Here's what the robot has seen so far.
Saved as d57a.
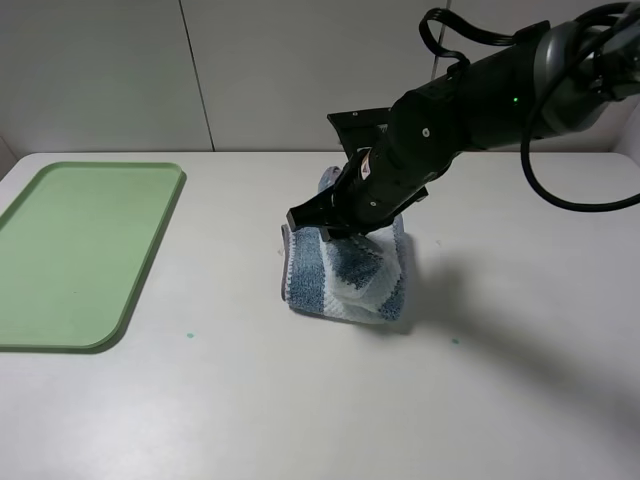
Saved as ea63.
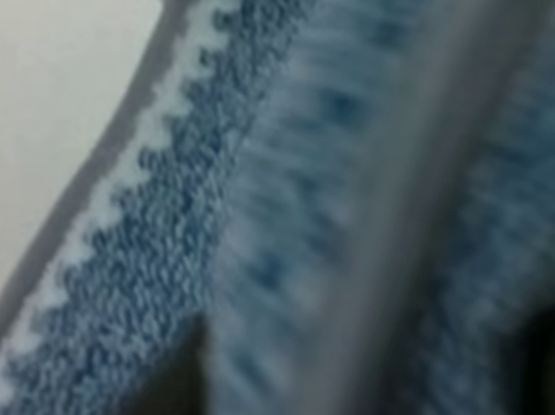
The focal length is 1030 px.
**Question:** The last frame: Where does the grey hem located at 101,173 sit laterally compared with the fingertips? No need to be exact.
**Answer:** 5 centimeters to the left

